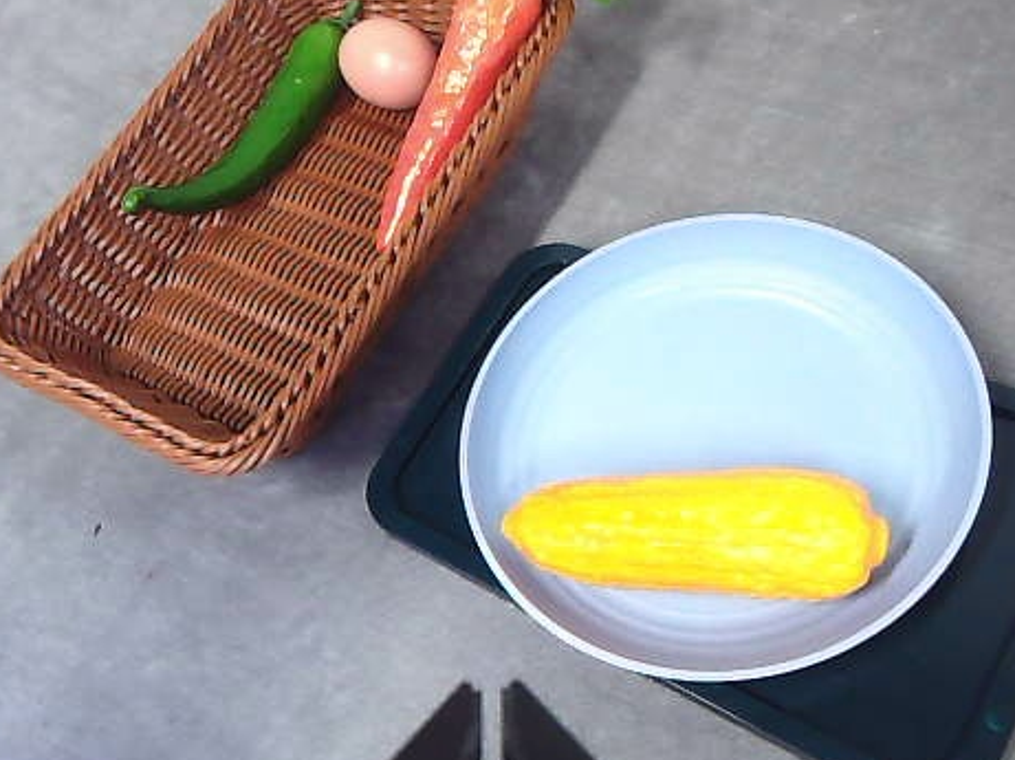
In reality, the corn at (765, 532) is 42 millimeters wide.
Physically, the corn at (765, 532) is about 137 millimeters in length.
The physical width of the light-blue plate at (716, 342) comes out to 195 millimeters.
